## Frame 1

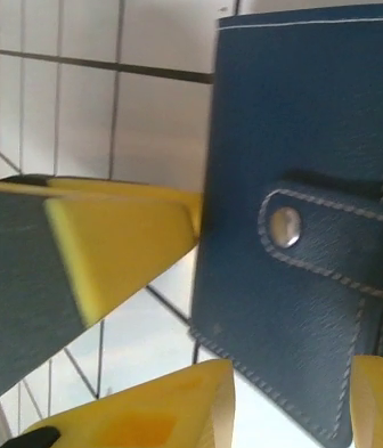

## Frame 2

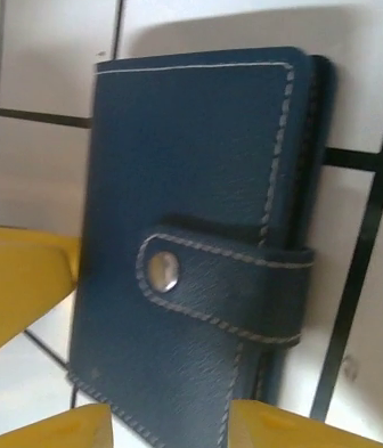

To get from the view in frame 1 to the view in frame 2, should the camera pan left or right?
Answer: right
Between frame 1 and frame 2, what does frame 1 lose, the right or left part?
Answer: right
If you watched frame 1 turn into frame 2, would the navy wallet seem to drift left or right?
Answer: left
